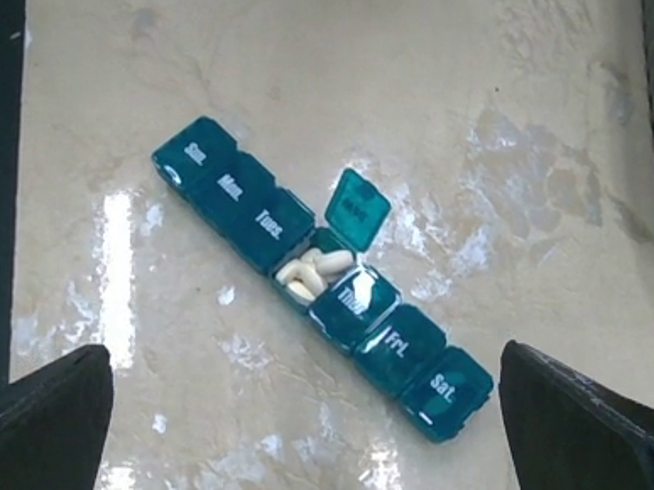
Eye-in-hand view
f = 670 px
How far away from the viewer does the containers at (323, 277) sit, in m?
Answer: 0.325 metres
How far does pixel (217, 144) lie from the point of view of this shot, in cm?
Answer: 34.4 centimetres
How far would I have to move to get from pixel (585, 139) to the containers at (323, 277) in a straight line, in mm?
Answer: 178 millimetres
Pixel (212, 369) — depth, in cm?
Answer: 32.0 centimetres
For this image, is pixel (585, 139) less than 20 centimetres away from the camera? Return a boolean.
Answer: False
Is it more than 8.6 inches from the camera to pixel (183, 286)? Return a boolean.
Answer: True
